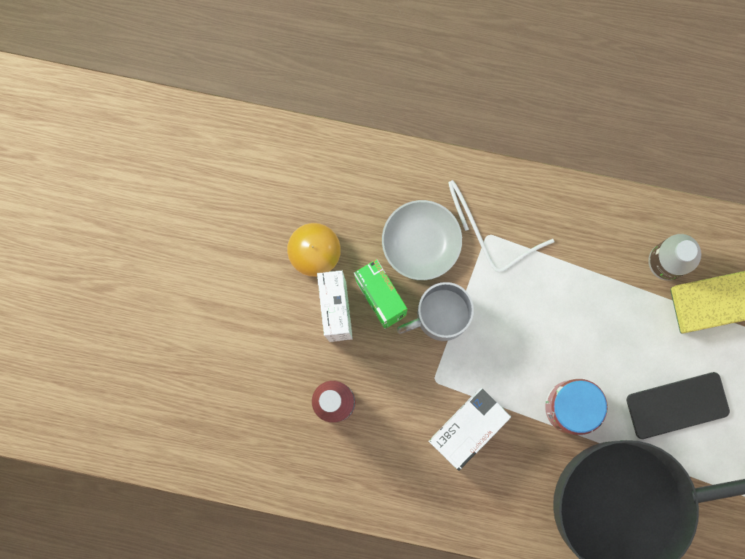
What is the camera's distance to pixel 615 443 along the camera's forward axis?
2352 mm

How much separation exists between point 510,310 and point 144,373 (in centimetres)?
56.6

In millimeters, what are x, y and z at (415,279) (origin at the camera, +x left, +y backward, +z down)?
(-65, -2356, -1)

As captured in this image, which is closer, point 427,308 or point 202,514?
point 427,308

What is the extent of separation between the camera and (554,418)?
89.08 inches

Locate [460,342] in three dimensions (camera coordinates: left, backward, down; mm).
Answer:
(-135, -2372, 96)

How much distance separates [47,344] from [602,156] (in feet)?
4.101

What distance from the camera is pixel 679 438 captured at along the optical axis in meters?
2.355

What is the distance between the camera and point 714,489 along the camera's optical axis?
7.320 ft

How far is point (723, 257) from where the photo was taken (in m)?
2.380

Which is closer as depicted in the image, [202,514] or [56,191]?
[56,191]

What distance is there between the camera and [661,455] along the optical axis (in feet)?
7.507

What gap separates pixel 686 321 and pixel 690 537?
1.058 ft

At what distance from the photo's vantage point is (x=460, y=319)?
2.371m

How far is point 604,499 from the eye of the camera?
2.345 metres

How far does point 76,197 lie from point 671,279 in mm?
917

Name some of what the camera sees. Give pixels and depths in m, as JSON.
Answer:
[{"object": "bowl", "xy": [422, 239], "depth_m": 2.384}]

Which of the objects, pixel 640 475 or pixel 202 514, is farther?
pixel 202 514
